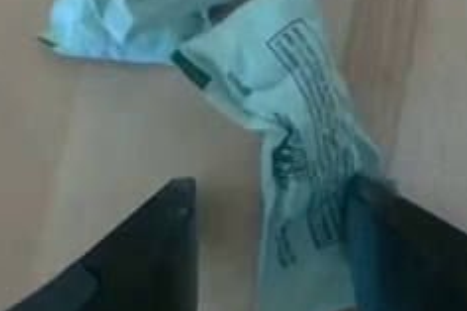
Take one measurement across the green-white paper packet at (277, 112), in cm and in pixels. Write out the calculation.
Physical size ≈ 5.3 cm
Edges: (243, 4), (339, 310)
Size in pixels = √((339 - 243)² + (310 - 4)²) = 321 px
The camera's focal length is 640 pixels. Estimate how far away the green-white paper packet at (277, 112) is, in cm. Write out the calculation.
Distance = focal length × physical size / size in pixels = 640 × 5.3 / 321 = 10.6 cm
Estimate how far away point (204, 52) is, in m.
0.098
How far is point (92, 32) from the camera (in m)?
0.104
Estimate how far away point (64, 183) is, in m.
0.109
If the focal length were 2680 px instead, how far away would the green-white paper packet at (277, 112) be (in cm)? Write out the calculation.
Distance = focal length × physical size / size in pixels = 2680 × 5.3 / 321 = 44.2 cm
